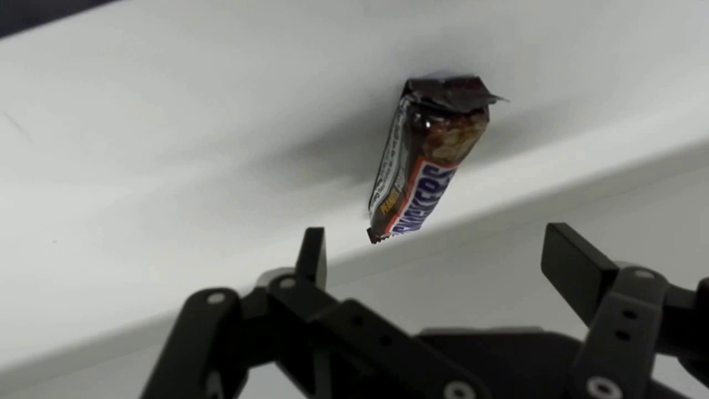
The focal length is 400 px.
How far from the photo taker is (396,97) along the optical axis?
0.152 meters

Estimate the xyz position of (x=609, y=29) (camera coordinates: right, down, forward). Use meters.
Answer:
(0.094, -0.062, 0.152)

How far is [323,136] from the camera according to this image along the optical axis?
0.161 m

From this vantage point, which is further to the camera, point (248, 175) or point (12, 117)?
point (248, 175)

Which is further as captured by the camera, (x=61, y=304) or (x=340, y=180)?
(x=61, y=304)

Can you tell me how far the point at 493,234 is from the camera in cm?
37.3

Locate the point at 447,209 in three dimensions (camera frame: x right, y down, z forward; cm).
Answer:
(6.2, 1.0, 28.2)

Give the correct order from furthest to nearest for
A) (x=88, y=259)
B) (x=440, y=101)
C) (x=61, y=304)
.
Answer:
(x=61, y=304), (x=88, y=259), (x=440, y=101)

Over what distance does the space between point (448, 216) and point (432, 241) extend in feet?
0.164

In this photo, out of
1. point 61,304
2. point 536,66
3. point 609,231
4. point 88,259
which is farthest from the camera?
point 609,231

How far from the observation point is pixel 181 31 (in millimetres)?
103

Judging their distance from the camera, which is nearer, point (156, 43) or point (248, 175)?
point (156, 43)

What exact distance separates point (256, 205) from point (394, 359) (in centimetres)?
13.6

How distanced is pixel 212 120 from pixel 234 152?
0.81 inches

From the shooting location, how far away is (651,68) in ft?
0.613

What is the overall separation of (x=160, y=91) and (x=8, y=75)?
0.034m

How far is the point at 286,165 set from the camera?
173 millimetres

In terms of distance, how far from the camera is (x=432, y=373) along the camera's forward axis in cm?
7.3

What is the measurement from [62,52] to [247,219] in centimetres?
11.8

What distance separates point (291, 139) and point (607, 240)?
332 mm

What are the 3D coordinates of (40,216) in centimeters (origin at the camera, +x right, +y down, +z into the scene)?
(-12.3, 0.9, 15.7)

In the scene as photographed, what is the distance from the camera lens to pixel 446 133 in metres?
0.140

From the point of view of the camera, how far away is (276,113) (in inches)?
5.56
